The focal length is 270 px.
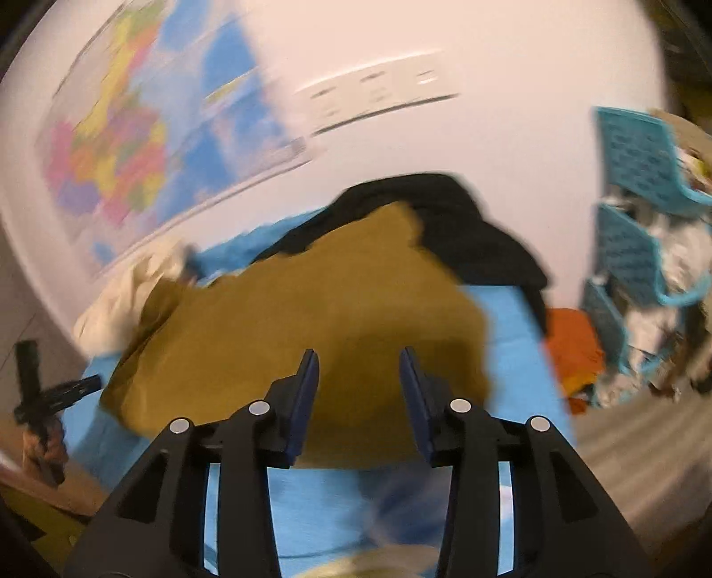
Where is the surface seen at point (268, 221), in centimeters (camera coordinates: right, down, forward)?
(-18.1, -14.3, 54.3)

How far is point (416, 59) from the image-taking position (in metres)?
0.334

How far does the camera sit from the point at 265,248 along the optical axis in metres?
0.518

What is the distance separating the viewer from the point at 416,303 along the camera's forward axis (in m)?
0.215

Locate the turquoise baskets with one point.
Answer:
(639, 159)

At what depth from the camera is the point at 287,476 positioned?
0.570 ft

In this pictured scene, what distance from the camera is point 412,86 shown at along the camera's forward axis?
1.206ft

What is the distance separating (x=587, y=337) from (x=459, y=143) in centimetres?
59.2

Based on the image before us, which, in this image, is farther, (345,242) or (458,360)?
(345,242)

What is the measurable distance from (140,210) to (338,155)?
50.2 centimetres

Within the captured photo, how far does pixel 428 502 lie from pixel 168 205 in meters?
0.681

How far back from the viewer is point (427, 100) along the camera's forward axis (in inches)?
14.97

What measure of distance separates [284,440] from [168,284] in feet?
1.551

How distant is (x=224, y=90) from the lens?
360mm

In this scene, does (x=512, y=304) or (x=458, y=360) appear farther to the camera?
(x=512, y=304)

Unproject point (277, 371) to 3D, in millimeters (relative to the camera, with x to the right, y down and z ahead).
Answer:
(-59, 62, 197)

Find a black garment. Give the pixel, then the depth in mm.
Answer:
(458, 227), 306 mm

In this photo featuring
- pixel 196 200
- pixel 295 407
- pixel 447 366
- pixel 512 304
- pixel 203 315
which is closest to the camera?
pixel 295 407

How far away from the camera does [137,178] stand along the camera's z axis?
45.0 centimetres
